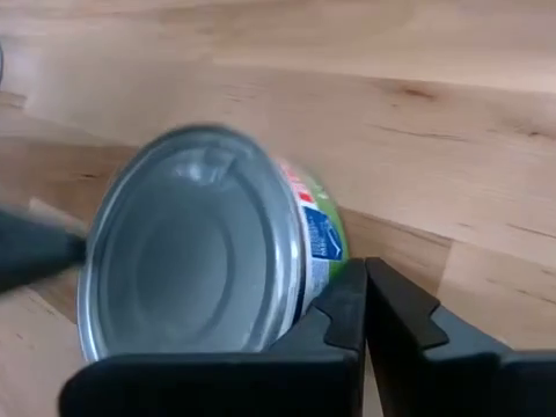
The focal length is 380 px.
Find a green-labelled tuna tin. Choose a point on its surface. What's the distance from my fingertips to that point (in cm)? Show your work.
Where the fingertips would meet: pixel (367, 274), depth ≈ 10.9 cm
Green-labelled tuna tin: pixel (217, 244), depth ≈ 10.2 cm
Forward = object depth − fingertip depth = 10.2 − 10.9 = -0.7 cm
Right of the fingertips ≈ -4.1 cm
Down from the fingertips ≈ -0.9 cm
Total distance = √(forward² + right² + down²) = √((-0.7)² + (-4.1)² + (-0.9)²) = 4.3 cm
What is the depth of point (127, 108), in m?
0.19
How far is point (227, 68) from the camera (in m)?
0.16
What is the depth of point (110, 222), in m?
0.12
